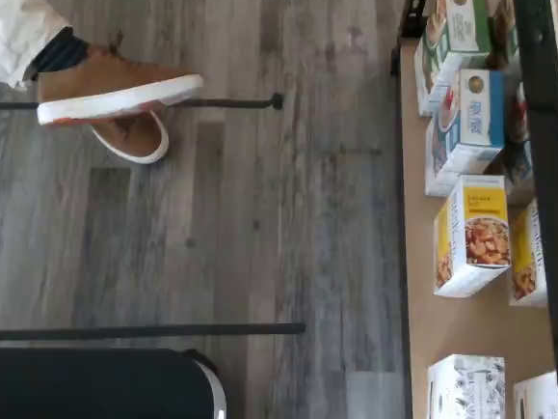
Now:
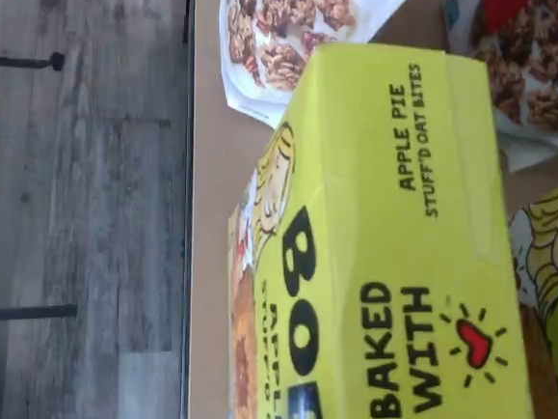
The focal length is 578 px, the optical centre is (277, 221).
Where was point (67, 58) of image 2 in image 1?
[286, 97]
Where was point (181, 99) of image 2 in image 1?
[390, 130]
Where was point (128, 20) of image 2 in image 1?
[338, 59]
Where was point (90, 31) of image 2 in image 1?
[304, 71]
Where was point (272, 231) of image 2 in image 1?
out of view
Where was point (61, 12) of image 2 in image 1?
[278, 55]
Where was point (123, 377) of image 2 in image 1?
[351, 393]
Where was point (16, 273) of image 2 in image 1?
[252, 293]
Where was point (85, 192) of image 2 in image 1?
[307, 219]
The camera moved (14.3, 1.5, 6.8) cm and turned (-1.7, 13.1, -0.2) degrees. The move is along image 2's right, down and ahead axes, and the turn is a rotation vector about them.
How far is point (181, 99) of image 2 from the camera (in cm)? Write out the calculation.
In image 1: (390, 130)
Lens distortion: small
Corrected for the turn = (390, 130) rotated by (1.7, -13.1, 0.2) degrees = (257, 114)
Parallax in x = 257 − 181 = 76 px
Pixels from centre = 257 − 277 = -20 px
Depth = (focal length × move right − pixels from centre × move ahead) ÷ parallax = (578 × 14.3 − (-20) × 6.8) ÷ 76 = (8265.4 − (-136)) ÷ 76 = 8401.4 ÷ 76 = 110.5 cm
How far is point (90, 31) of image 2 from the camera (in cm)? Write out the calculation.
In image 1: (304, 71)
Lens distortion: small
Corrected for the turn = (304, 71) rotated by (1.7, -13.1, 0.2) degrees = (171, 50)
Parallax in x = 171 − 90 = 81 px
Pixels from centre = 171 − 277 = -106 px
Depth = (focal length × move right − pixels from centre × move ahead) ÷ parallax = (578 × 14.3 − (-106) × 6.8) ÷ 81 = (8265.4 − (-720.8)) ÷ 81 = 8986.2 ÷ 81 = 110.9 cm
